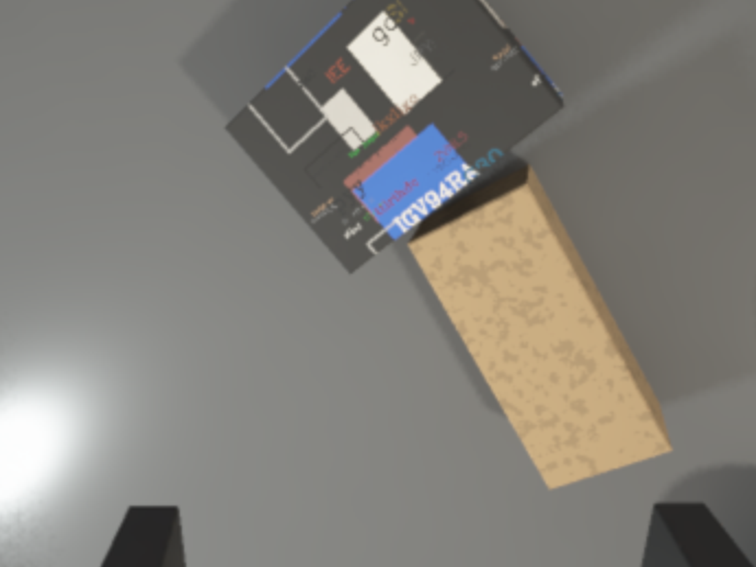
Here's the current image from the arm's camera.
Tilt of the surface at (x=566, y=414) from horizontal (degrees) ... 0
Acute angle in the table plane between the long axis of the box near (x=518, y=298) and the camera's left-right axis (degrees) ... 59
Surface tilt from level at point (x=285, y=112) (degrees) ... 0
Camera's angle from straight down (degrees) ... 24
